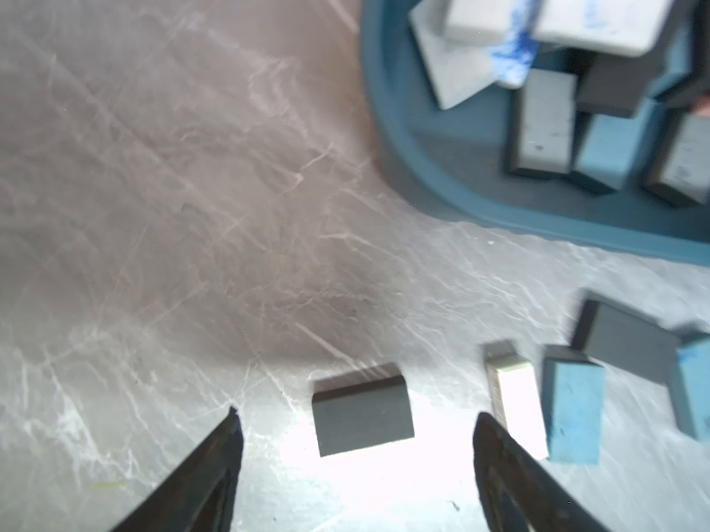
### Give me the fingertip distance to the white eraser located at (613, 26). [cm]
About 17.2 cm.

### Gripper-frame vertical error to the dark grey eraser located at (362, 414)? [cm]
You'd move 3.6 cm down.

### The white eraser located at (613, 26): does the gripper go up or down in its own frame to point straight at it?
Move up.

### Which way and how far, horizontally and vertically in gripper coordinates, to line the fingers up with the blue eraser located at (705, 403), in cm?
It's 16.7 cm to the right and 3.5 cm down.

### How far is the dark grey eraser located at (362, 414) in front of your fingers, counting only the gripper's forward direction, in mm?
Roughly 32 mm ahead of the tips.

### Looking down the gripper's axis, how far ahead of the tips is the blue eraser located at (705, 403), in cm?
About 3.7 cm.

